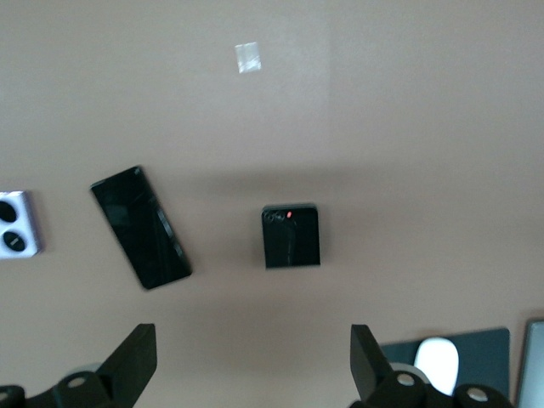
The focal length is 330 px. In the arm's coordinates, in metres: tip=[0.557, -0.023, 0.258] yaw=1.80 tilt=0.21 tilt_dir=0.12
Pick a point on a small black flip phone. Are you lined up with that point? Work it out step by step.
Small black flip phone: at (291, 235)
Going straight down, the gripper lands at: (270, 195)
Error right in the image ≈ 0.026 m
Error up in the image ≈ -0.049 m
Image right, in the arm's axes = (cos(yaw), sin(yaw)) = (cos(1.80), sin(1.80)) = (-0.227, 0.974)
Image up, in the arm's axes = (-sin(yaw), cos(yaw)) = (-0.974, -0.227)
Move = error right * image right + error up * image up = 0.026 * (-0.227, 0.974) + (-0.049) * (-0.974, -0.227) = (0.042, 0.036) m
New position = tip + move = (0.557, -0.023) + (0.042, 0.036) = (0.599, 0.013) m
Distance to move = sqrt(0.042^2 + 0.036^2) = 0.055 m
Lined up (within 0.02 m)? 0.055 >= 0.02, so no
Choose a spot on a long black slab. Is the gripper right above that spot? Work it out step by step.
Long black slab: at (140, 226)
Going straight down, the gripper lands at: (270, 195)
Error right in the image ≈ -0.166 m
Error up in the image ≈ -0.035 m
Image right, in the arm's axes = (cos(yaw), sin(yaw)) = (cos(1.80), sin(1.80)) = (-0.227, 0.974)
Image up, in the arm's axes = (-sin(yaw), cos(yaw)) = (-0.974, -0.227)
Move = error right * image right + error up * image up = -0.166 * (-0.227, 0.974) + (-0.035) * (-0.974, -0.227) = (0.072, -0.154) m
New position = tip + move = (0.557, -0.023) + (0.072, -0.154) = (0.629, -0.177) m
Distance to move = sqrt(0.072^2 + (-0.154)^2) = 0.170 m
Lined up (within 0.02 m)? 0.170 >= 0.02, so no
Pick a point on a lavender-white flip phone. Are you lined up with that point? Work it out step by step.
Lavender-white flip phone: at (17, 223)
Going straight down, the gripper lands at: (270, 195)
Error right in the image ≈ -0.321 m
Error up in the image ≈ -0.026 m
Image right, in the arm's axes = (cos(yaw), sin(yaw)) = (cos(1.80), sin(1.80)) = (-0.227, 0.974)
Image up, in the arm's axes = (-sin(yaw), cos(yaw)) = (-0.974, -0.227)
Move = error right * image right + error up * image up = -0.321 * (-0.227, 0.974) + (-0.026) * (-0.974, -0.227) = (0.098, -0.307) m
New position = tip + move = (0.557, -0.023) + (0.098, -0.307) = (0.655, -0.330) m
Distance to move = sqrt(0.098^2 + (-0.307)^2) = 0.322 m
Lined up (within 0.02 m)? 0.322 >= 0.02, so no
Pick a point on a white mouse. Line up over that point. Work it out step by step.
White mouse: at (435, 361)
Going straight down, the gripper lands at: (270, 195)
Error right in the image ≈ 0.230 m
Error up in the image ≈ -0.244 m
Image right, in the arm's axes = (cos(yaw), sin(yaw)) = (cos(1.80), sin(1.80)) = (-0.227, 0.974)
Image up, in the arm's axes = (-sin(yaw), cos(yaw)) = (-0.974, -0.227)
Move = error right * image right + error up * image up = 0.230 * (-0.227, 0.974) + (-0.244) * (-0.974, -0.227) = (0.185, 0.279) m
New position = tip + move = (0.557, -0.023) + (0.185, 0.279) = (0.742, 0.256) m
Distance to move = sqrt(0.185^2 + 0.279^2) = 0.335 m
Lined up before the move (within 0.02 m)? 0.335 >= 0.02, so no
